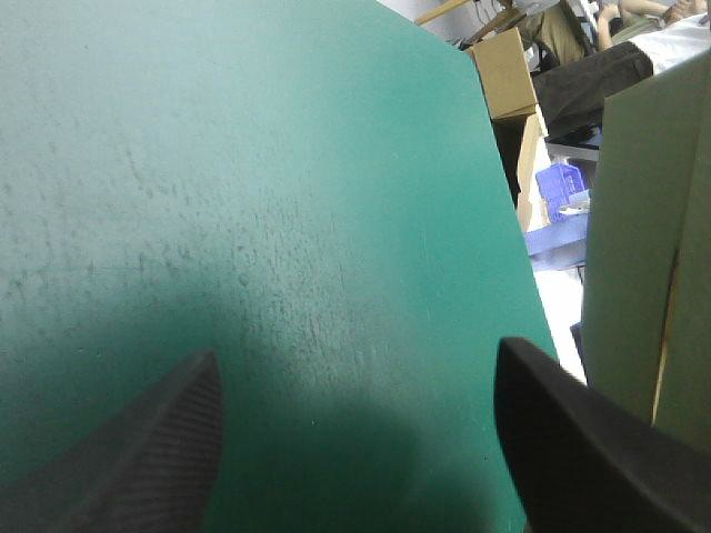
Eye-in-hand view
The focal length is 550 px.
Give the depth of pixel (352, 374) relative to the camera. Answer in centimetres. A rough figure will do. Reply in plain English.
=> The camera is separated from pixel (352, 374) by 47 centimeters.
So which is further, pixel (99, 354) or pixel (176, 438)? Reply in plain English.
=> From the camera's viewpoint, the farther of pixel (99, 354) and pixel (176, 438) is pixel (99, 354).
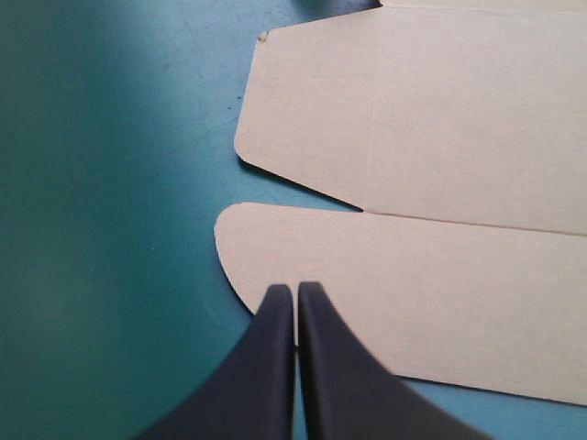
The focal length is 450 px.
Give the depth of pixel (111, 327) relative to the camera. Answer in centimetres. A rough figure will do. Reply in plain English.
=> The camera is separated from pixel (111, 327) by 27 centimeters.
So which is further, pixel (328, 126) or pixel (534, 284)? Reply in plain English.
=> From the camera's viewpoint, the farther of pixel (328, 126) and pixel (534, 284) is pixel (328, 126).
